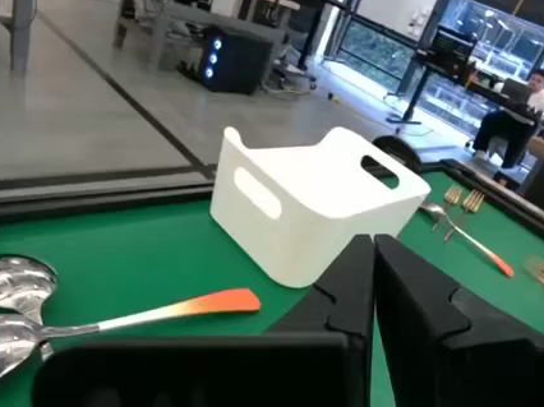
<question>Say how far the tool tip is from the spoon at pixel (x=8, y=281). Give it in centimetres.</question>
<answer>23.8 cm</answer>
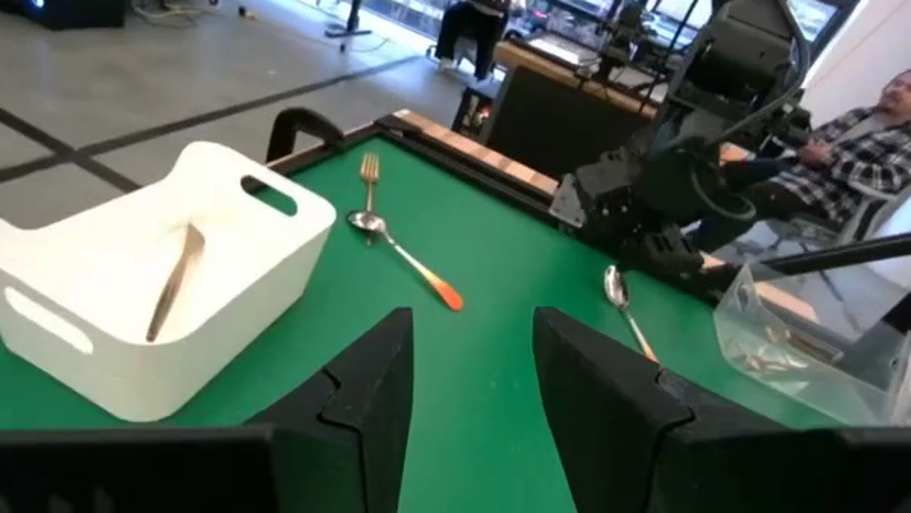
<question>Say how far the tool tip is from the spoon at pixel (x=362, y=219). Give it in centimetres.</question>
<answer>43.9 cm</answer>
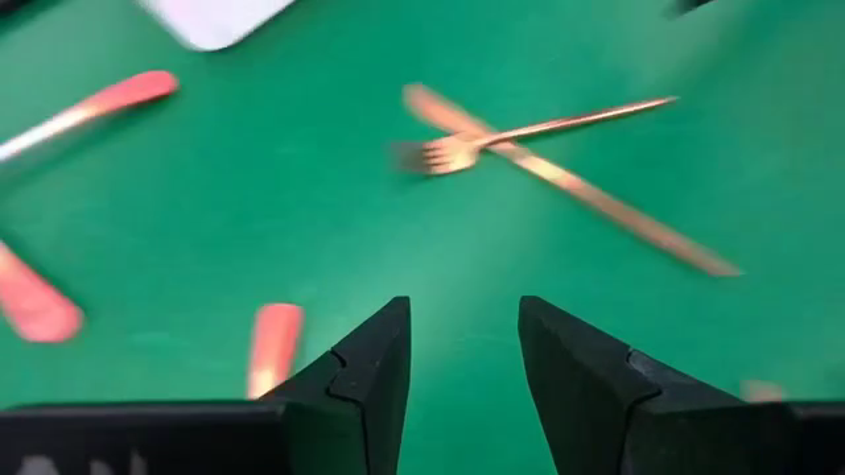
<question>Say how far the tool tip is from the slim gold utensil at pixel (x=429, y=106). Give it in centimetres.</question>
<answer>20.1 cm</answer>
